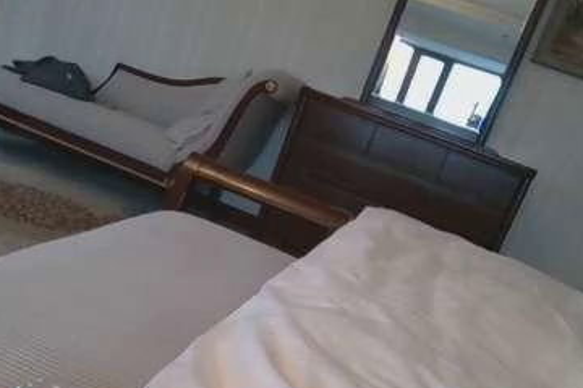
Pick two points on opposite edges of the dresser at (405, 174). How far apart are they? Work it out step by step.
Real size ≈ 110.9 cm
Endpoints: (288, 132), (515, 214)
Size in the image = sqrt((515 - 288)^2 + (214 - 132)^2) = 241 px
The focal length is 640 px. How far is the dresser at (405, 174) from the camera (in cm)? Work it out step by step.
Depth = focal length * real size / size in the image = 640 * 110.9 / 241 = 294.5 cm
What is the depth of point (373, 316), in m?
0.73
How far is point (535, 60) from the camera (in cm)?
311.6
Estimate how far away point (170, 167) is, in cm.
294.2
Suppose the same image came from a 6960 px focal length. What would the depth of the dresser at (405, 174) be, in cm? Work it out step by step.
Depth = focal length * real size / size in the image = 6960 * 110.9 / 241 = 3202.8 cm
